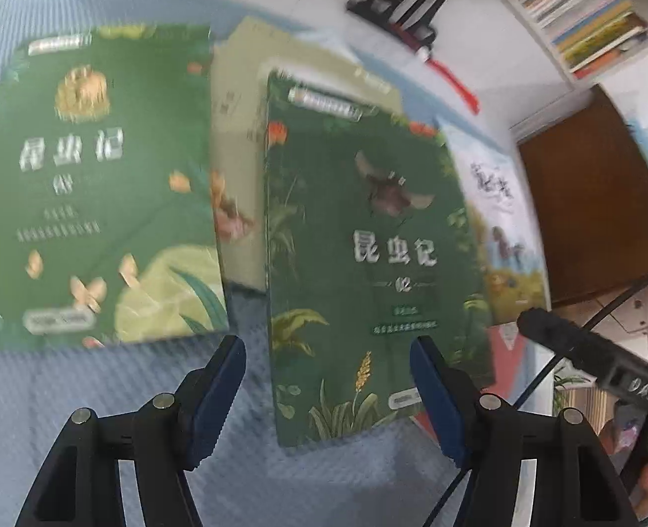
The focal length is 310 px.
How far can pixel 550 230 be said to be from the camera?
42.7 centimetres

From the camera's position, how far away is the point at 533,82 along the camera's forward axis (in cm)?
37.7

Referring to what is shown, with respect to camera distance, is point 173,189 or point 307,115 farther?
point 307,115

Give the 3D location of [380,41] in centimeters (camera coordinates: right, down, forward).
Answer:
(7.3, -29.0, 31.6)

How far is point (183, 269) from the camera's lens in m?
0.126

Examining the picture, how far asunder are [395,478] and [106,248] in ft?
0.666

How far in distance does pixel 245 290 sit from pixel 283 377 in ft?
0.149

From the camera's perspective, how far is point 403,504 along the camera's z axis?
148 millimetres

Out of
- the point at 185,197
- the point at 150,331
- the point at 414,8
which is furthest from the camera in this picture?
the point at 414,8

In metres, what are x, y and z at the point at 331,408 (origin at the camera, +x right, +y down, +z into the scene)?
(0.004, 0.071, 0.138)

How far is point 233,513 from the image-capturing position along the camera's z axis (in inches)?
4.18

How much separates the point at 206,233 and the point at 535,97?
0.601m

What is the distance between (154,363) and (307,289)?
0.081 meters

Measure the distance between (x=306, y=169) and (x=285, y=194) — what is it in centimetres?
2.2

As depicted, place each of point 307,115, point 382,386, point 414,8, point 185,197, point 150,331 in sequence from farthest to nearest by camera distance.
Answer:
point 414,8
point 307,115
point 382,386
point 185,197
point 150,331

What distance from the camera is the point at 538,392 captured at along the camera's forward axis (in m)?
0.265

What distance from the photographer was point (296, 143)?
0.170 m

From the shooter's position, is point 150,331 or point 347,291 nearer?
point 150,331

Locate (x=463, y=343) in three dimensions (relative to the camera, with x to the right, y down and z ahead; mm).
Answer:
(98, 57, 194)

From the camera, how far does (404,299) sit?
0.177 metres

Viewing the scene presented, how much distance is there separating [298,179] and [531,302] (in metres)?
0.281

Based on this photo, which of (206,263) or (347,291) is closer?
(206,263)

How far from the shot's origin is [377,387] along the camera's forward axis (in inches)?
6.00
